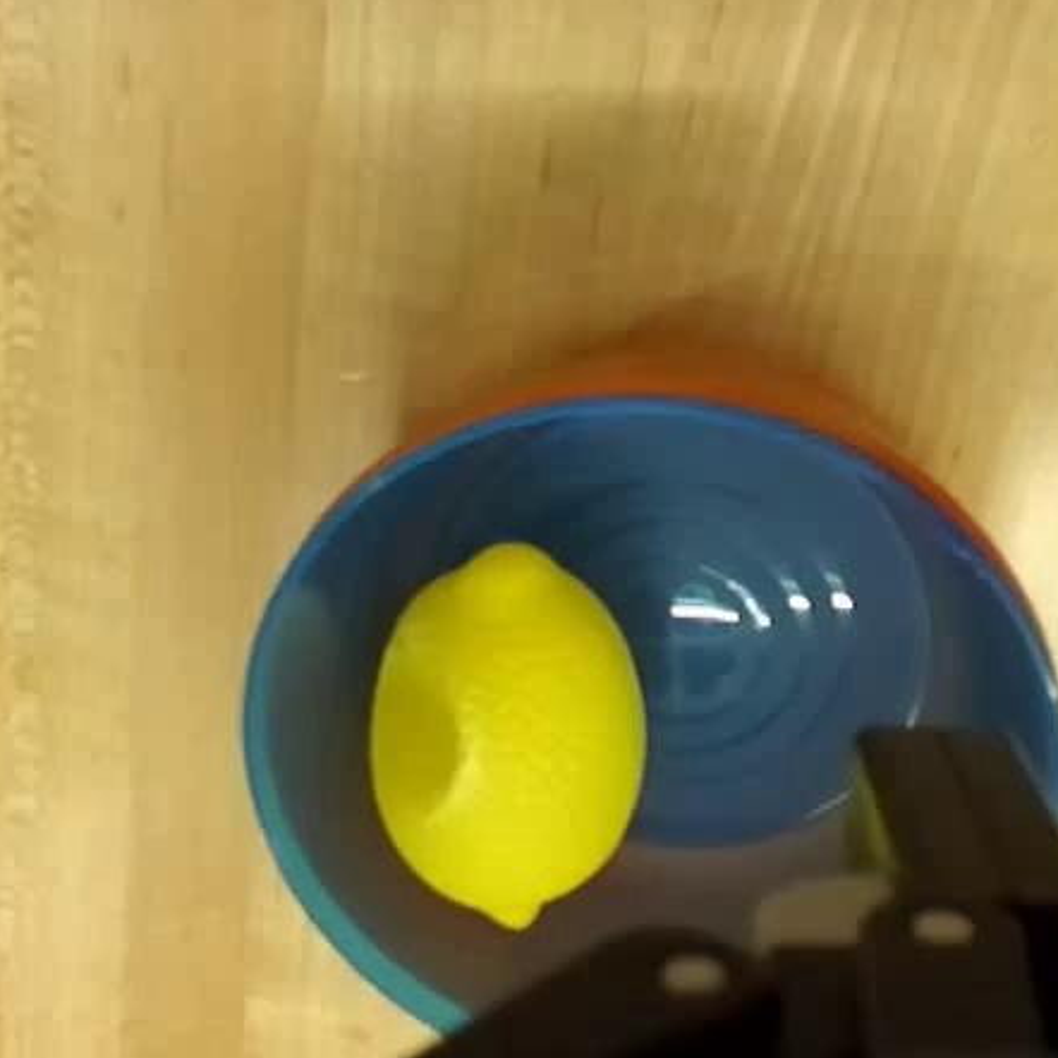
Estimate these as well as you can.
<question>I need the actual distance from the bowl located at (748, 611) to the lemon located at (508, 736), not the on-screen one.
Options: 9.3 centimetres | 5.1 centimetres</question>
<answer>5.1 centimetres</answer>
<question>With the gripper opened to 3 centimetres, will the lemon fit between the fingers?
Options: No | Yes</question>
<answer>No</answer>
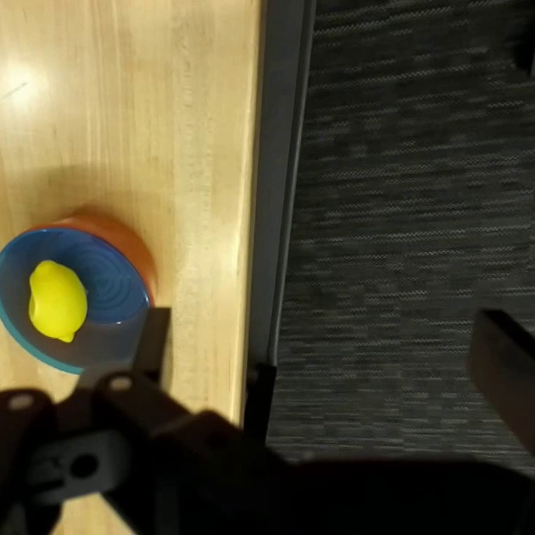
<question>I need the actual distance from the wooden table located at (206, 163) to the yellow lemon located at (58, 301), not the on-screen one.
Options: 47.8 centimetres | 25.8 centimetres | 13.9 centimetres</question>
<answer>13.9 centimetres</answer>
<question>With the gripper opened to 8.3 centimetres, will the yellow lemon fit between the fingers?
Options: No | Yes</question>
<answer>Yes</answer>
